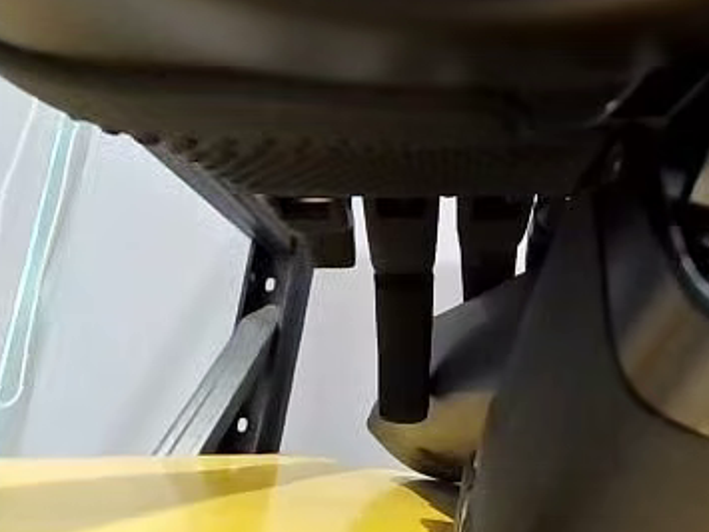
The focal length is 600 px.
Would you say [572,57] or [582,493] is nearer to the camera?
[572,57]

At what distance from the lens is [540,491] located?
8.7 cm

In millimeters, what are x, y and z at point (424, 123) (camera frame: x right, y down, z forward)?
(7, -15, 63)

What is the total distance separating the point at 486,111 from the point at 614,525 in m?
0.06

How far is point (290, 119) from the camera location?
6.7 cm

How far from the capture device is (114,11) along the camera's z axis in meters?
0.06

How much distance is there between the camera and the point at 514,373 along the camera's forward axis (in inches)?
3.56

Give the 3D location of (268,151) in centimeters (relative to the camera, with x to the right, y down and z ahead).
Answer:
(-1.0, -1.4, 7.7)

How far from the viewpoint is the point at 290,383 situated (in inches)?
23.42

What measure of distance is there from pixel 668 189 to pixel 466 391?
91 millimetres

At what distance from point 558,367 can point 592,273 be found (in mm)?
15

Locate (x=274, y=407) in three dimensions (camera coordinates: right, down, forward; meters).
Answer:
(-0.072, 0.130, 0.567)

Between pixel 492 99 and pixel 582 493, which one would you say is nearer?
pixel 492 99

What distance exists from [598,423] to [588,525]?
1.9 cm

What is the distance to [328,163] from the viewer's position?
0.08 meters

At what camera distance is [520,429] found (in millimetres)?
89

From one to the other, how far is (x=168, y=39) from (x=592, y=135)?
4.3 centimetres

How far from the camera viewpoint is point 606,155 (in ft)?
0.22

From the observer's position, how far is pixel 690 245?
0.06 meters
